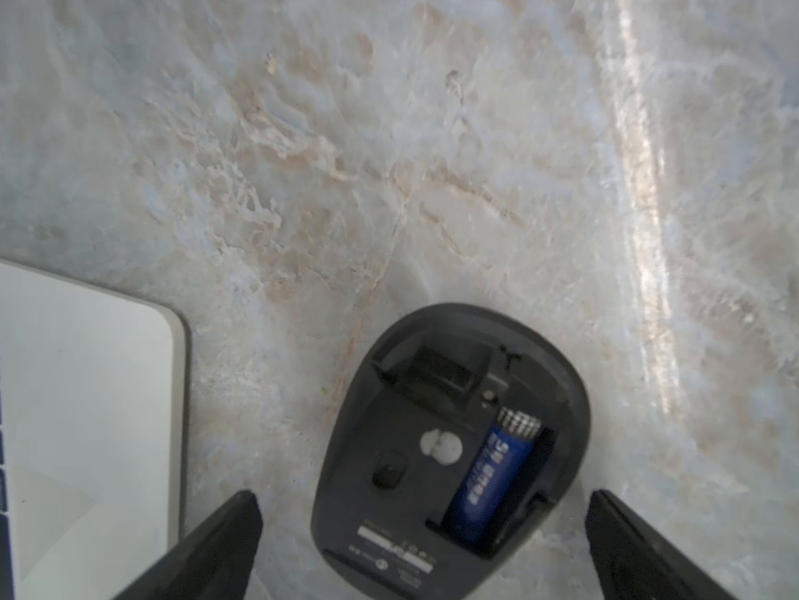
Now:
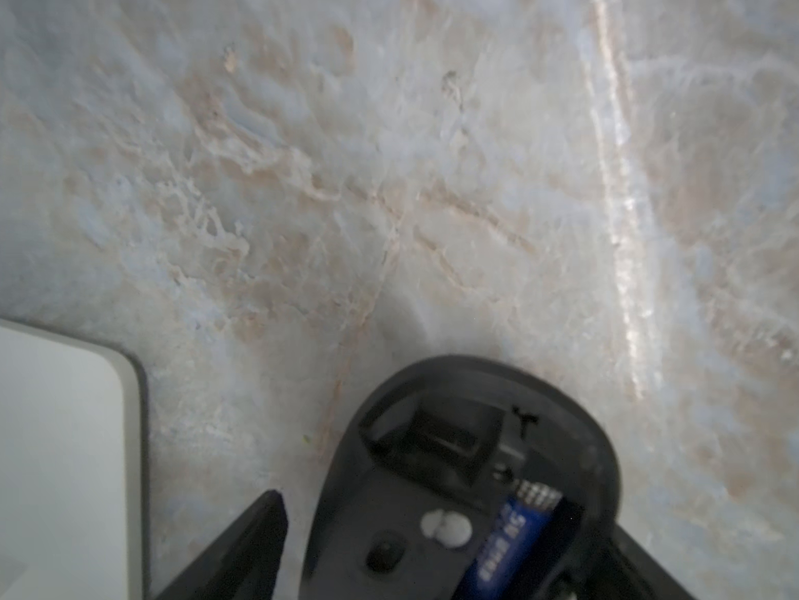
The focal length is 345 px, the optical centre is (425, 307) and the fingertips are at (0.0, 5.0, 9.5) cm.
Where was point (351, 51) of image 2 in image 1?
[370, 54]
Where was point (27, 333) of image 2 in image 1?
[96, 290]
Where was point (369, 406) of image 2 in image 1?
[380, 344]
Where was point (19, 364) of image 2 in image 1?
[88, 317]
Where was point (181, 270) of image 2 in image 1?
[224, 240]
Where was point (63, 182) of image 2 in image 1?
[132, 166]
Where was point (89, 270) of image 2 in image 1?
[148, 240]
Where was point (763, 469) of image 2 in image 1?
[729, 425]
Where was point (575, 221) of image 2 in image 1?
[558, 197]
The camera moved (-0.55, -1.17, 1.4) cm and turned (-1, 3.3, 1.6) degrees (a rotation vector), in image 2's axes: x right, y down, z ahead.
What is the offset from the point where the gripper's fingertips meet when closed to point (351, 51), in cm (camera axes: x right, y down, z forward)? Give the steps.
Match in image 1: (370, 54)
Lens distortion: small, but non-square pixels can throw off triangulation
Depth by eye: about 8.4 cm
Right of the camera: about -1.8 cm
Down from the camera: about -5.9 cm
Offset = (right, down, depth) - fingertips = (-1.8, -5.9, 8.4) - (0.0, 5.0, 9.5) = (-1.8, -10.9, -1.1) cm
Between the fingers? no
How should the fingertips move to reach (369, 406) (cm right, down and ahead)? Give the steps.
Match in image 1: (380, 344)
Lens distortion: small
Without the rotation = (380, 344) rotated by (1, -3.3, -1.6) degrees = (361, 340)
Shift in y = 340 - 406 = -66 px
Pixels from centre = 340 - 307 = 33 px
Depth = (focal length * move down - pixels from centre * move ahead) / shift = (345 * (-1.17) - 33 * 1.4) / (-66) = (-403.65 - 46.2) / (-66) = -449.85 / (-66) = 6.8 cm
Right of the camera: about -1.1 cm
Down from the camera: about 1.8 cm
Offset = (right, down, depth) - fingertips = (-1.1, 1.8, 6.8) - (0.0, 5.0, 9.5) = (-1.1, -3.2, -2.7) cm
Between the fingers? no
